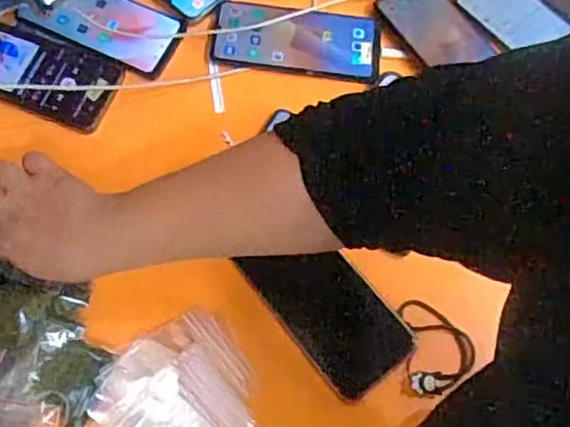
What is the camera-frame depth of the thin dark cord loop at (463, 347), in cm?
51.6
